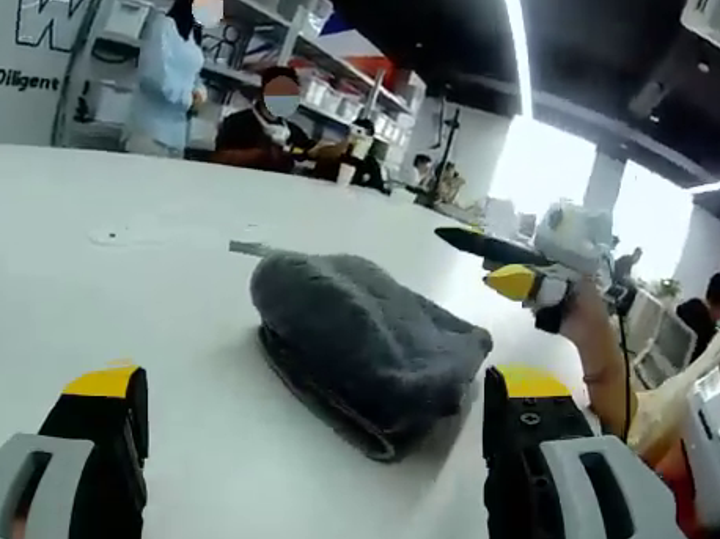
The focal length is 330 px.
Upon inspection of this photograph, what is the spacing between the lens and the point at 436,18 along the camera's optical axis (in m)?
3.01

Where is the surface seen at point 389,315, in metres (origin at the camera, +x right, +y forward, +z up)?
(0.023, 0.259, -0.036)

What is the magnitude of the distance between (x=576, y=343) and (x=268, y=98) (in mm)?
1860

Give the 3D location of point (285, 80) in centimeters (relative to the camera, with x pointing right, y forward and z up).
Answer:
(-40.9, 166.0, 108.0)

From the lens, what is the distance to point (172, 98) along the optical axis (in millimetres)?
1181

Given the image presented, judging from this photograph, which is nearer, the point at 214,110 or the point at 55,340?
the point at 55,340

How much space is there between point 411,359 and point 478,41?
4.47m

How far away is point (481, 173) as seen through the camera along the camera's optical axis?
5904 millimetres

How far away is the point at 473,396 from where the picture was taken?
0.989ft

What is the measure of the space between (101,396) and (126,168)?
754 mm

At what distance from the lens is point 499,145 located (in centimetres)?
566.2

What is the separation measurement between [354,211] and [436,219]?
27.91 inches

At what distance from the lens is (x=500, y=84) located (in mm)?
4440

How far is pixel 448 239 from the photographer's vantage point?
0.39 m

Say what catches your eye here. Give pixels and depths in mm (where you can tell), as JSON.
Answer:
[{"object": "white table", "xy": [11, 274]}, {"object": "grey towel", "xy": [363, 335], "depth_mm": 217}]

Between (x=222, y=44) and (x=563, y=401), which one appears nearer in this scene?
(x=563, y=401)

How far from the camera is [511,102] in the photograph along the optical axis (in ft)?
16.80

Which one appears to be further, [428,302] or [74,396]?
[428,302]
